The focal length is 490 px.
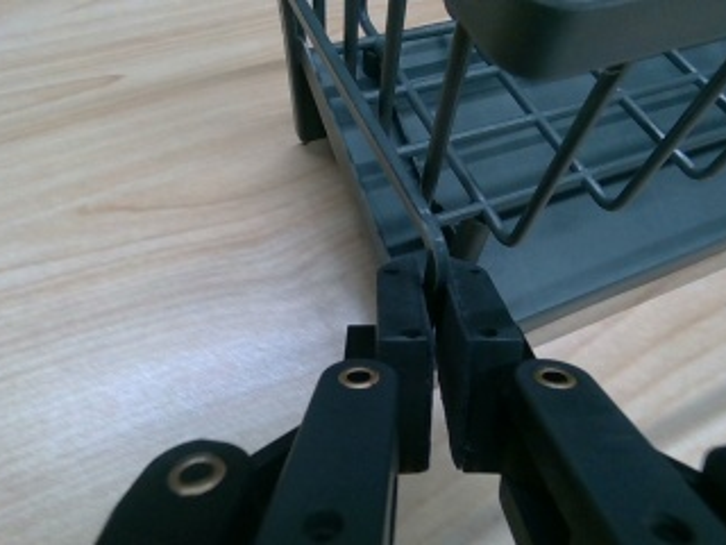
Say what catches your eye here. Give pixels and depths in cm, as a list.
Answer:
- rack (604, 148): 15.8 cm

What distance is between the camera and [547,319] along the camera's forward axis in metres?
0.13

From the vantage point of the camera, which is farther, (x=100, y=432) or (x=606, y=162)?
(x=606, y=162)

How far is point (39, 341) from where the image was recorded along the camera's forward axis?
13.2 cm

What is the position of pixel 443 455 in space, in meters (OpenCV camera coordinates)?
(0.020, 0.046, 0.122)

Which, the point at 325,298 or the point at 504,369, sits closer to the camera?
the point at 504,369

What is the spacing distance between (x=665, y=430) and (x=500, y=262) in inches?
2.55

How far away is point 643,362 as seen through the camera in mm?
141

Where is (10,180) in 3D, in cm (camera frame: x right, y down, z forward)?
(-11.0, -2.9, 15.7)

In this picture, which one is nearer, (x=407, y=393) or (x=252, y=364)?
(x=407, y=393)

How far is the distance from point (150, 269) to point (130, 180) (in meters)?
0.04

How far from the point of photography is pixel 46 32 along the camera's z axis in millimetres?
194

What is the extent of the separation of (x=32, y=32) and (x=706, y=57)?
25.8cm

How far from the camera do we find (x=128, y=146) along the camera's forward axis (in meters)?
0.17

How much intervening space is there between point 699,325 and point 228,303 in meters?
0.14

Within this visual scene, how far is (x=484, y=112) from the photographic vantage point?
0.16 meters

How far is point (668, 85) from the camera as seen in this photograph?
0.17m

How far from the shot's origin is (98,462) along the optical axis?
119mm
